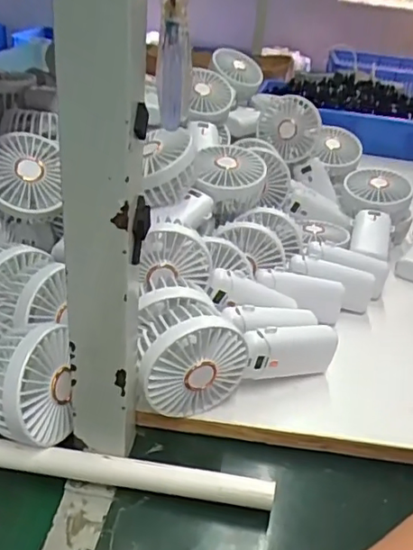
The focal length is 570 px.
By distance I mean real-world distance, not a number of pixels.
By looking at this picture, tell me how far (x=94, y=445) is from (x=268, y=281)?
0.792 ft

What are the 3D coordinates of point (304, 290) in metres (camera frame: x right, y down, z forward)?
(0.102, 0.016, 0.588)

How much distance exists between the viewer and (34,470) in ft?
1.334

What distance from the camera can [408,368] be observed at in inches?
21.39

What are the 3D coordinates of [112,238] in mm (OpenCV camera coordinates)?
(-54, -21, 325)

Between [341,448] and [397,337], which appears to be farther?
[397,337]

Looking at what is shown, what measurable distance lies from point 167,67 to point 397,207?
49.7cm

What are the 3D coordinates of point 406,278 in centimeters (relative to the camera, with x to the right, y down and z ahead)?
(24.3, 0.5, 68.8)

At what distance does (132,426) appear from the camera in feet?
1.497

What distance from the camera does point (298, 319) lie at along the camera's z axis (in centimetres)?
52.0

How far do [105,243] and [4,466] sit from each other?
19.7 centimetres

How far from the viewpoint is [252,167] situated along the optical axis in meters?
0.618

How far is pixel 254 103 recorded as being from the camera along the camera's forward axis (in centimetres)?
88.3

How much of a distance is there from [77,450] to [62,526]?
0.052 meters

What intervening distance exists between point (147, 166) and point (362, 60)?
217.8 cm

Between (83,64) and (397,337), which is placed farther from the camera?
(397,337)

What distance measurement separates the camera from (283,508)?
1.331ft

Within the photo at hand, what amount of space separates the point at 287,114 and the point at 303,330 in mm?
383

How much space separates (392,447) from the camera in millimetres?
445

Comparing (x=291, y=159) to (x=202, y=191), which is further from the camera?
(x=291, y=159)

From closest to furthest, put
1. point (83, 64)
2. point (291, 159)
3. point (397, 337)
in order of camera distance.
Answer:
point (83, 64)
point (397, 337)
point (291, 159)

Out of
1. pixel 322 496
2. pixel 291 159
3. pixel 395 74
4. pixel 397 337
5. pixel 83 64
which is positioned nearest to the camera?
pixel 83 64

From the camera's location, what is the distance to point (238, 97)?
2.976 ft
